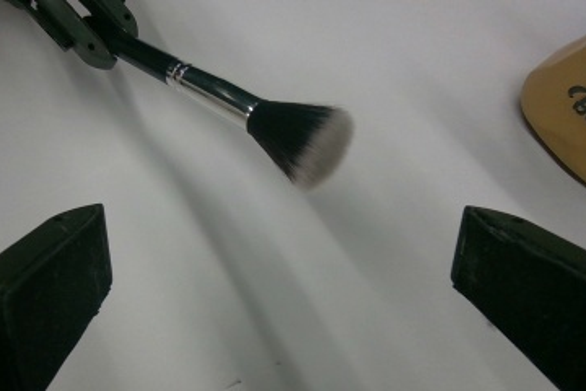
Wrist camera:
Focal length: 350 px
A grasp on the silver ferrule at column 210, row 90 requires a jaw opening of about 0.01 meters.
